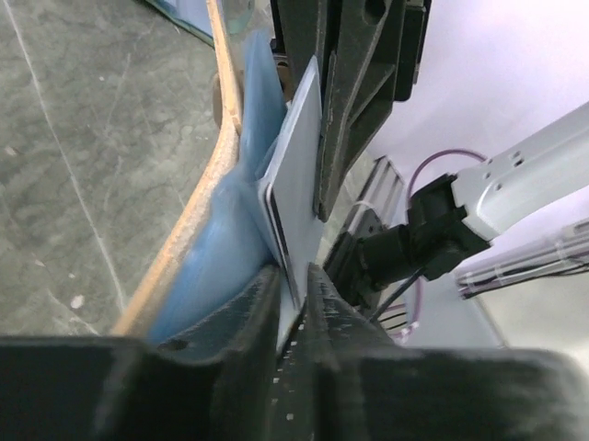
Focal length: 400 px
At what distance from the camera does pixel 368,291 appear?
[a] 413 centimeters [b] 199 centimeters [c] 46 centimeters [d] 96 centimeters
[c]
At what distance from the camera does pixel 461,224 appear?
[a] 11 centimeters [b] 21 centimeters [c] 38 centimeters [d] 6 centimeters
[c]
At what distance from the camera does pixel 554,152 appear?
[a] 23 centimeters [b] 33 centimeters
[b]
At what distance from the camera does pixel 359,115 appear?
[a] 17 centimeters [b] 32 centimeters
[a]
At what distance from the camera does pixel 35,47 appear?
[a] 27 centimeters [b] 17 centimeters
[a]
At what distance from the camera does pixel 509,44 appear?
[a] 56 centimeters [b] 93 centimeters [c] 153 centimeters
[a]
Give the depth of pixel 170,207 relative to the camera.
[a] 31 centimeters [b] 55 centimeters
[a]
